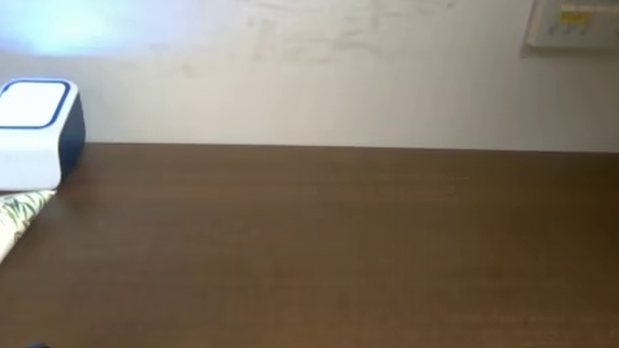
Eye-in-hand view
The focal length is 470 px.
Of the surface at column 138, row 110 and the surface at column 5, row 216, is the latter farther from the camera? (Y/N)
N
Find the distance between the surface at column 242, row 15 and the camera.
approximately 557 mm
the camera and the surface at column 391, row 49 more than 300 mm apart? (Y/N)
Y
Along the viewing direction, how far away is the surface at column 277, row 50?
approximately 579 mm
Let me know the depth of the surface at column 611, row 108.
approximately 653 mm
Range to the surface at column 209, row 98?
approximately 598 mm
